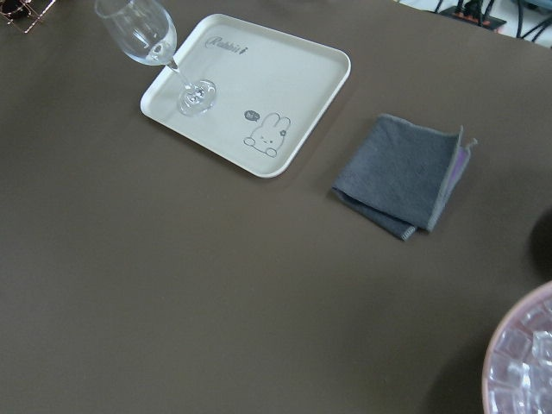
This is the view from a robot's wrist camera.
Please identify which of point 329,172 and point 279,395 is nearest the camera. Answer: point 279,395
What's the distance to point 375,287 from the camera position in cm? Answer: approximately 44.3cm
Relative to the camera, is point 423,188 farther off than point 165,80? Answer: no
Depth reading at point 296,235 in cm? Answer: approximately 49.7cm
